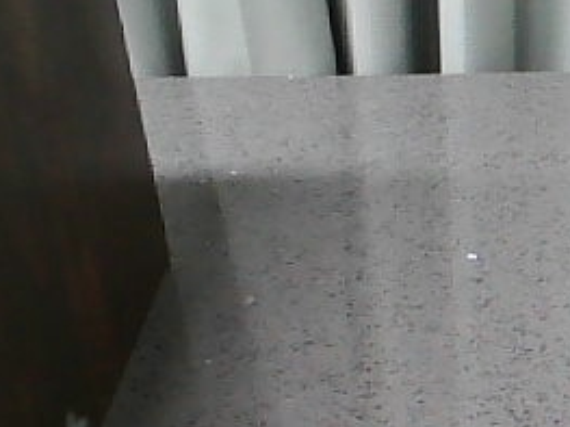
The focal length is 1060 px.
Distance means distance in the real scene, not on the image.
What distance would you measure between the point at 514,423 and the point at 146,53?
46.9 centimetres

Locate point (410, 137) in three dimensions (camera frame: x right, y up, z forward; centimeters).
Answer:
(8.1, 4.9, 68.5)

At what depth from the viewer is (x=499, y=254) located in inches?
22.05

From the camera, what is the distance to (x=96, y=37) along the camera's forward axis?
1.566 feet

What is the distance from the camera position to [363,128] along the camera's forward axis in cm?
70.4

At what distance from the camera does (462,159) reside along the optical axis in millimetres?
653

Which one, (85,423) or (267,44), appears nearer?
(85,423)

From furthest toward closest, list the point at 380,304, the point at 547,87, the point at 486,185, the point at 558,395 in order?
the point at 547,87, the point at 486,185, the point at 380,304, the point at 558,395

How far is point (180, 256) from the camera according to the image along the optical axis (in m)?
0.59

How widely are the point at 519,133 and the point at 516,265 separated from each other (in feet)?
0.50

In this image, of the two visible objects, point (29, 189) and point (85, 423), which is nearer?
point (29, 189)

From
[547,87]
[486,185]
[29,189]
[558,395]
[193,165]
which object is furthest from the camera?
[547,87]

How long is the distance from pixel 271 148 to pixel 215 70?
5.06 inches

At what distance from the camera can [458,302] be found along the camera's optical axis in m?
0.53

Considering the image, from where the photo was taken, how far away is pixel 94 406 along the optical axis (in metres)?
0.47

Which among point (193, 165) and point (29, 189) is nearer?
point (29, 189)

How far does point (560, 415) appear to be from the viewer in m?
0.45

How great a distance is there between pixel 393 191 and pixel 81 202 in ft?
0.74

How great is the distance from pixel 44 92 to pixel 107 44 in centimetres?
8.1

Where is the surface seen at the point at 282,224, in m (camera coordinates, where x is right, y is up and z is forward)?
(-0.001, -0.006, 0.611)

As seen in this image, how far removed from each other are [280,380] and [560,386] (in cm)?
12.7

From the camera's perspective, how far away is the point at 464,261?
0.56 meters

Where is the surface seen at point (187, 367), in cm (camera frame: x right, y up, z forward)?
(-4.5, -7.2, 50.7)
